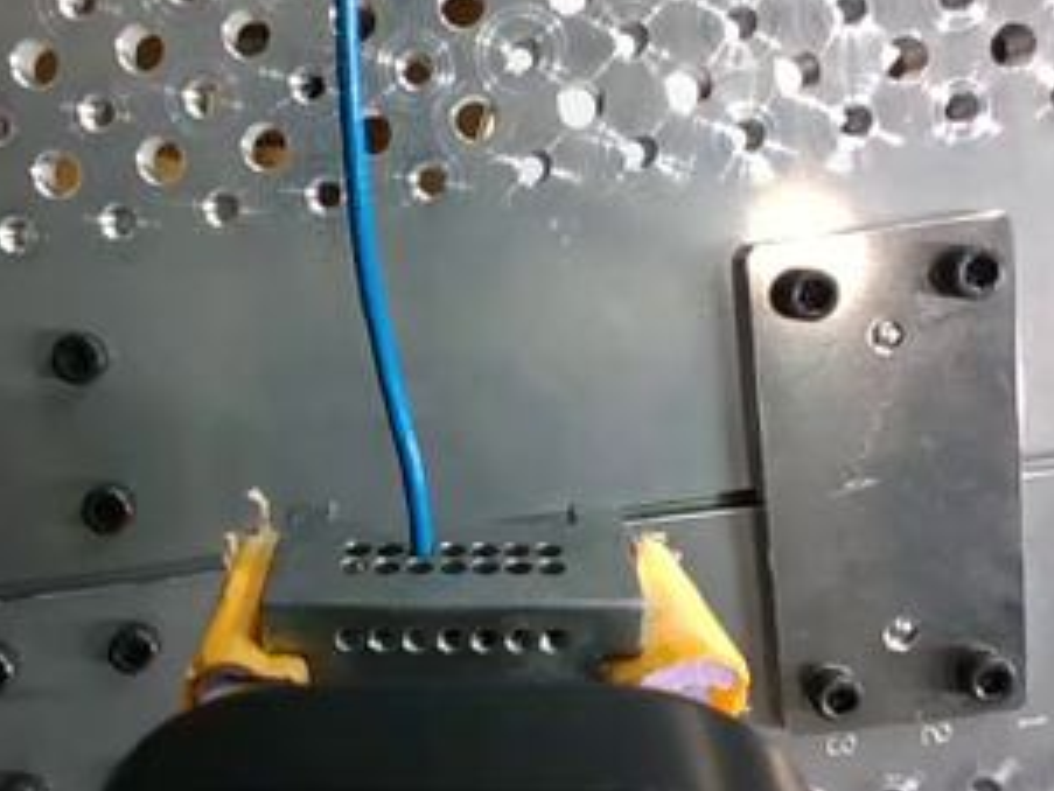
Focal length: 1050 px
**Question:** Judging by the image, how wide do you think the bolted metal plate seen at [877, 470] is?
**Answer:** Roughly 51 millimetres.

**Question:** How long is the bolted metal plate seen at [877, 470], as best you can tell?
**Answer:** Roughly 100 millimetres.

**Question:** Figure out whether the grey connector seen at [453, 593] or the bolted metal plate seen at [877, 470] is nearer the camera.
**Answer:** The grey connector.

